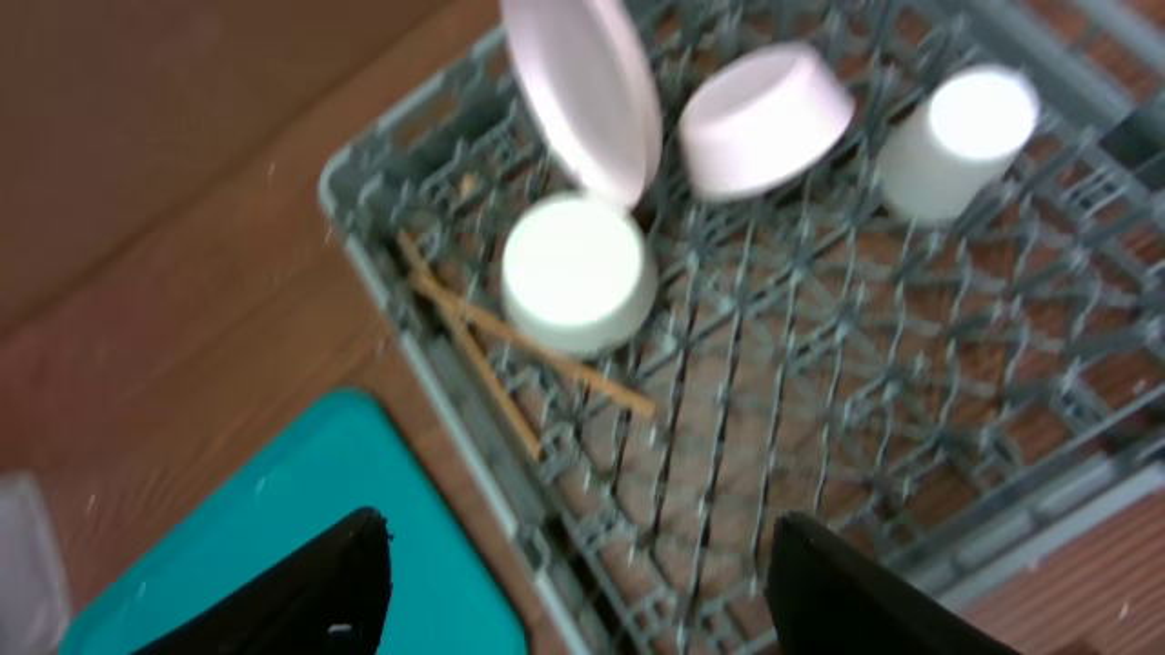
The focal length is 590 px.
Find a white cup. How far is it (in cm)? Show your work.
Pixel: (960, 117)
Opposite edges: (919, 102), (993, 180)
Size in pixels = √((993 - 919)² + (180 - 102)²) = 108 px
Real size ≈ 6.4 cm
Depth = focal length · real size / size in pixels = 590 · 6.4 / 108 = 35.0 cm
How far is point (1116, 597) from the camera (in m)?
0.371
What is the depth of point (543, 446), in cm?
47.4
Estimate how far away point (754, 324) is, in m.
0.452
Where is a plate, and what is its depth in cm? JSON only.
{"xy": [583, 91], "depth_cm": 44.8}
